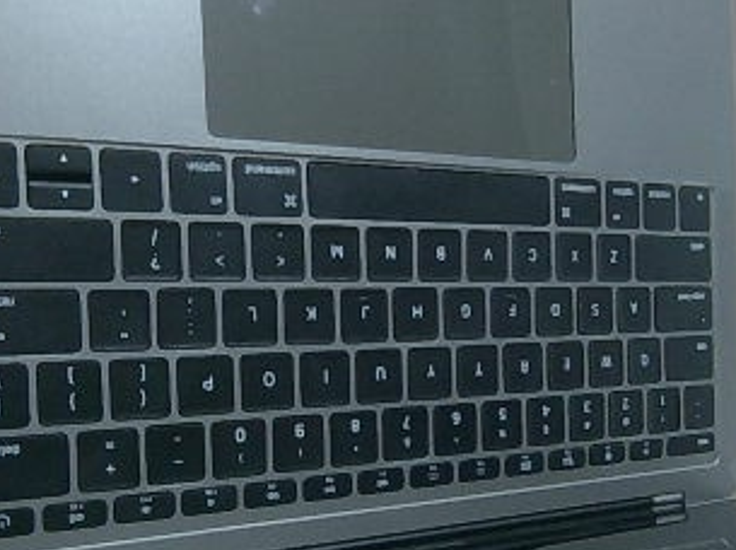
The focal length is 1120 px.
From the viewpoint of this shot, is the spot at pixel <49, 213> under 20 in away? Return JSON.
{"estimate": true}

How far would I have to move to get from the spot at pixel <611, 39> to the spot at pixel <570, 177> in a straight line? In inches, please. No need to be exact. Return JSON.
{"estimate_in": 2}

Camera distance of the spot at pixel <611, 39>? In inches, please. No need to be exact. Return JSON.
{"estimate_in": 16}

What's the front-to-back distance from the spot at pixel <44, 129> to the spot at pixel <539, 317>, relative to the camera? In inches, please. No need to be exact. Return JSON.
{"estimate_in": 3}

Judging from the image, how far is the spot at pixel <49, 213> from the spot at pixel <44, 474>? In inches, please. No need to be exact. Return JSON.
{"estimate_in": 3}

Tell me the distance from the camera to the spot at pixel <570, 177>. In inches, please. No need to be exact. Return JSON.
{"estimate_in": 15}

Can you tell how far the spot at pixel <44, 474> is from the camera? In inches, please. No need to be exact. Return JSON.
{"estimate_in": 11}

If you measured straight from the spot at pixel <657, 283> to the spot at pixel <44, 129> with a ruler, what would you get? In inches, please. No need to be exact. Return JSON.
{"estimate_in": 9}

